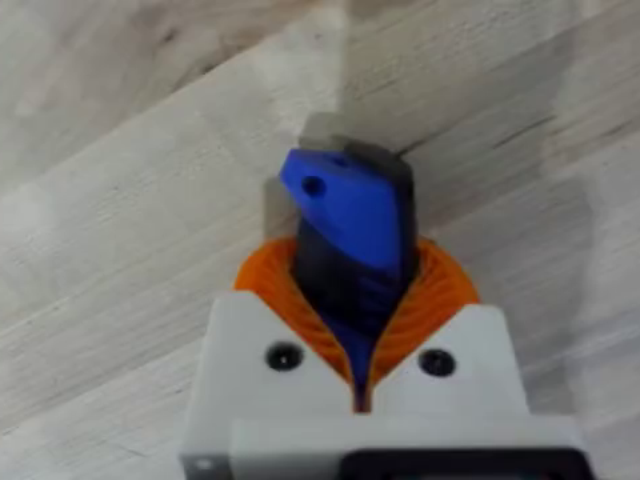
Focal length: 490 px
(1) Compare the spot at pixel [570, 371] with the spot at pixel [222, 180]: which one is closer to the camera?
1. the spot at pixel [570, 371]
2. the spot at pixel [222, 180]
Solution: 2.
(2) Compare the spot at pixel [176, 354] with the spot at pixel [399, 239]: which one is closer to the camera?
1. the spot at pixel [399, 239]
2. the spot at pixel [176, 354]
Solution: 1.
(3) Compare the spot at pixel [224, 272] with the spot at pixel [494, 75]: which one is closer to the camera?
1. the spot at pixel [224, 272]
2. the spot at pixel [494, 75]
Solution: 2.
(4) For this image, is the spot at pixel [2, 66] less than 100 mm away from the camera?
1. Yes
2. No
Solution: 2.
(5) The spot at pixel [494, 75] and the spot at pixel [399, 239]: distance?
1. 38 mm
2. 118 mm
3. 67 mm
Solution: 3.
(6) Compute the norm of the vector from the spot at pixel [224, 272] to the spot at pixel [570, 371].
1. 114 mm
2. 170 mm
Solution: 2.
